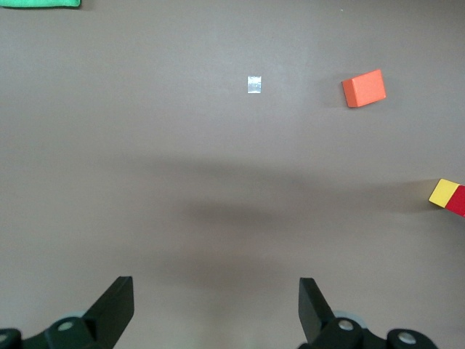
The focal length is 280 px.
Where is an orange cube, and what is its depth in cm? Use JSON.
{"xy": [364, 90], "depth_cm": 47.5}
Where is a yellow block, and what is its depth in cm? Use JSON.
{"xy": [446, 188], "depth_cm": 53.2}
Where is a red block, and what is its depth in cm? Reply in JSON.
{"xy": [453, 205], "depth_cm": 50.5}
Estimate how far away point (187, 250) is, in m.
0.604
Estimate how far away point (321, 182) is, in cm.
56.2
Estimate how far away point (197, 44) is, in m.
0.509
